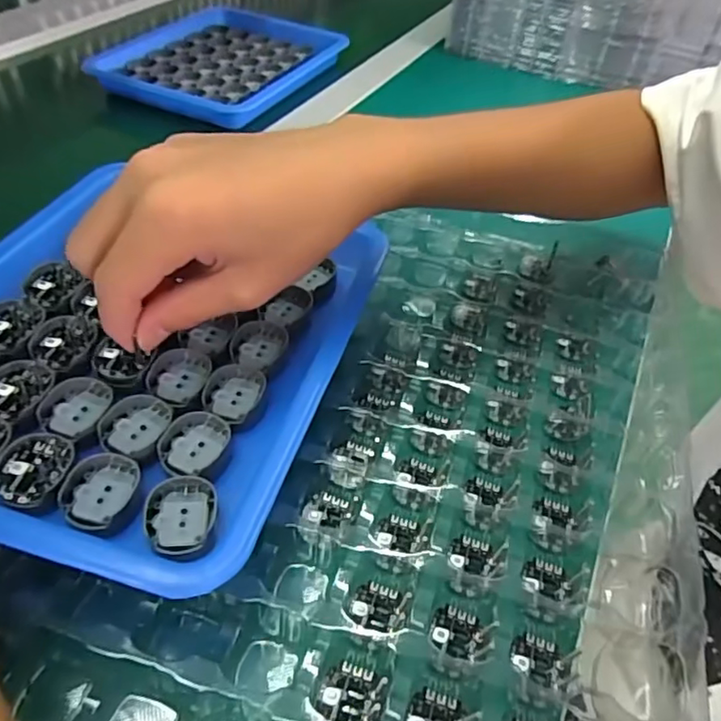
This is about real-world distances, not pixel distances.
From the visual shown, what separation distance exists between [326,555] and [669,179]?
262 millimetres

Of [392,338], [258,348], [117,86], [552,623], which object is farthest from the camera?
[117,86]

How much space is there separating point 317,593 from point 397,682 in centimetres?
4.9

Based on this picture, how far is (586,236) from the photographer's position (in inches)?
14.71

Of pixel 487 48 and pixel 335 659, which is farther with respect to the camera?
pixel 487 48

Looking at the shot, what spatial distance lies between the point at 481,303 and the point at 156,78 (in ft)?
1.29

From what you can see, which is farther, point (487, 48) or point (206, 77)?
point (487, 48)

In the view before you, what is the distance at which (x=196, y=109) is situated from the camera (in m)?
0.51

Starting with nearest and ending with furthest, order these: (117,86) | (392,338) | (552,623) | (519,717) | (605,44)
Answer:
(519,717)
(552,623)
(392,338)
(117,86)
(605,44)

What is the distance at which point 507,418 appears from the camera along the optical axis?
0.989ft

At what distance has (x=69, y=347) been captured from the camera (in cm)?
27.1

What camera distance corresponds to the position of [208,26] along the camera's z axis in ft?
2.07

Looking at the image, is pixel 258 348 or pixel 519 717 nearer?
pixel 519 717

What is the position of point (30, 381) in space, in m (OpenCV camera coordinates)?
(-0.137, 0.009, 0.255)

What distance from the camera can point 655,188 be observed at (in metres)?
0.33

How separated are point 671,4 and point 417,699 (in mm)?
638

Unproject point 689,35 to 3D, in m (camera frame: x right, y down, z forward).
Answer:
(0.325, -0.320, 0.553)

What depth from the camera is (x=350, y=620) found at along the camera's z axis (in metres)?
0.23

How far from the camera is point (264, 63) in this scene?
23.07 inches

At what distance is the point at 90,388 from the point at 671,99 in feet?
1.05

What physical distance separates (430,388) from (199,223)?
150 mm

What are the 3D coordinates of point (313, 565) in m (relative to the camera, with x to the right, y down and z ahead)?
(-0.018, 0.084, 0.246)

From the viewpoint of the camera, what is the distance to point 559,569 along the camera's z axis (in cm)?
24.7
